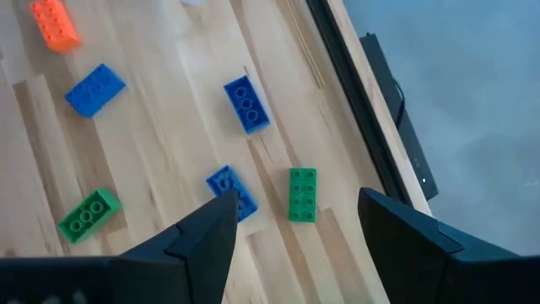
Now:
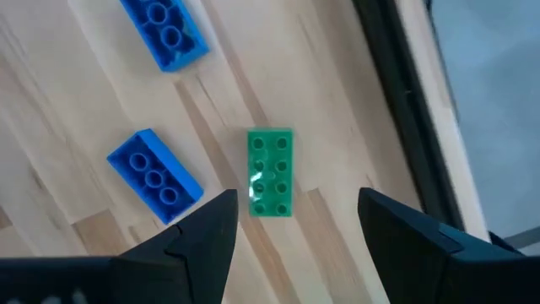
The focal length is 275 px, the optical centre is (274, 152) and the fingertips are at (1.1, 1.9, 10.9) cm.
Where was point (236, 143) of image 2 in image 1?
[281, 180]
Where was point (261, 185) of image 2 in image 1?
[297, 200]
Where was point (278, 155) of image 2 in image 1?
[308, 182]
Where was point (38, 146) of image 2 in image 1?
[158, 175]
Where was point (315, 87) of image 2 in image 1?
[328, 145]
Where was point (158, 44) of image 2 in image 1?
[244, 119]
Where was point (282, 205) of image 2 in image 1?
[309, 213]
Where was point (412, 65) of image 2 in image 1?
[381, 133]
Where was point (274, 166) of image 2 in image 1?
[305, 188]
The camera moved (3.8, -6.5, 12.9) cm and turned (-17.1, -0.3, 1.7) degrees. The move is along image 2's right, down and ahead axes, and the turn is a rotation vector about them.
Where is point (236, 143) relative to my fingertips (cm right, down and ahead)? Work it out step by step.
Same point in image 1: (281, 180)
Lens distortion: small
With the camera's turn undone = (281, 180) rotated by (17.1, 0.3, -1.7) degrees = (282, 97)
Shift in x = 282 - 236 = 46 px
Pixels from centre = 282 - 274 = 8 px
Depth = (focal length * move right - pixels from centre * move ahead) / shift = (275 * 3.8 - 8 * 12.9) / 46 = (1045 - 103.2) / 46 = 941.8 / 46 = 20.5 cm
Right of the camera = (x - centre x) * depth / focal length = (236 - 274) * 20.5 / 275 = -2.8 cm
Down from the camera = (y - centre y) * depth / focal length = (143 - 152) * 20.5 / 275 = -0.7 cm
Offset = (right, down, depth) - fingertips = (-2.8, -0.7, 20.5) - (1.1, 1.9, 10.9) = (-3.9, -2.6, 9.6) cm
Between the fingers? no
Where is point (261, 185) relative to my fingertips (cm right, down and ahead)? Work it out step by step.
Same point in image 1: (297, 200)
Lens distortion: small
With the camera's turn undone = (297, 200) rotated by (17.1, 0.3, -1.7) degrees = (298, 117)
Shift in y = 117 - 185 = -68 px
Pixels from centre = 117 - 152 = -35 px
Depth = (focal length * move down - pixels from centre * move ahead) / shift = (275 * (-6.5) - (-35) * 12.9) / (-68) = (-1787.5 - (-451.5)) / (-68) = -1336 / (-68) = 19.6 cm
Right of the camera = (x - centre x) * depth / focal length = (261 - 274) * 19.6 / 275 = -0.9 cm
Down from the camera = (y - centre y) * depth / focal length = (185 - 152) * 19.6 / 275 = 2.4 cm
Offset = (right, down, depth) - fingertips = (-0.9, 2.4, 19.6) - (1.1, 1.9, 10.9) = (-2.0, 0.5, 8.7) cm
Between the fingers? no
